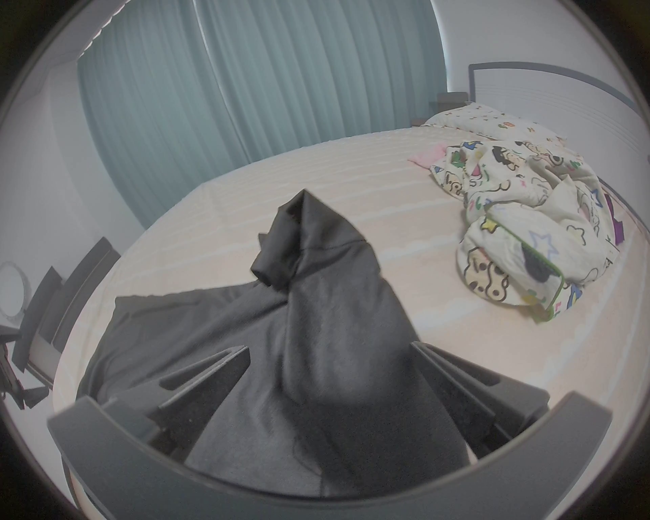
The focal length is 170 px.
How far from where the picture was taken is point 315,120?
1.079m

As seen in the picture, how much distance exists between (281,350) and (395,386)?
0.080 meters

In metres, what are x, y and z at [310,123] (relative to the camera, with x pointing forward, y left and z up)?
(1.091, 0.100, 1.012)

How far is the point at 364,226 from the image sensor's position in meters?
0.210

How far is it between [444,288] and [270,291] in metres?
0.148

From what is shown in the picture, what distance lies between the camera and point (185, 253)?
280mm

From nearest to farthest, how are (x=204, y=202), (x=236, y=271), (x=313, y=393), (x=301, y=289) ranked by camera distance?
1. (x=313, y=393)
2. (x=301, y=289)
3. (x=236, y=271)
4. (x=204, y=202)

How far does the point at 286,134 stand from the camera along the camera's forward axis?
3.724 ft

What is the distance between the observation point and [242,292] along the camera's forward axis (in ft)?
0.545

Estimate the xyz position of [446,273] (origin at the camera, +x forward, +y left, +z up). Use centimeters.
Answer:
(13.5, -10.7, -1.1)

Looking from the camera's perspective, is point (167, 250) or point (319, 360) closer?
point (319, 360)

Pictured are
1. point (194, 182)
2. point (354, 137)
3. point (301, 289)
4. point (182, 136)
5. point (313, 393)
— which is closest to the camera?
point (313, 393)

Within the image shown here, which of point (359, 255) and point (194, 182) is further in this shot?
point (194, 182)

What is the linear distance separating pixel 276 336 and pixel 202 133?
1.689m

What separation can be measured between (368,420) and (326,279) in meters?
0.108

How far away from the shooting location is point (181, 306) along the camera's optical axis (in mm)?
168

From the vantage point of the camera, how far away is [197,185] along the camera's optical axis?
4.373 feet

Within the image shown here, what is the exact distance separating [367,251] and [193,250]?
0.996 feet

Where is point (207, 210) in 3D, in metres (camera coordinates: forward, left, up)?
(0.442, 0.339, 0.145)

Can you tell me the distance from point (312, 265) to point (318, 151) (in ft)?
2.303

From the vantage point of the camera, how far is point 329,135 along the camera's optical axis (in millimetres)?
1160

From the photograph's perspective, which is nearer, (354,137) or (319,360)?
(319,360)

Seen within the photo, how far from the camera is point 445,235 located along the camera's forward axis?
16.8cm
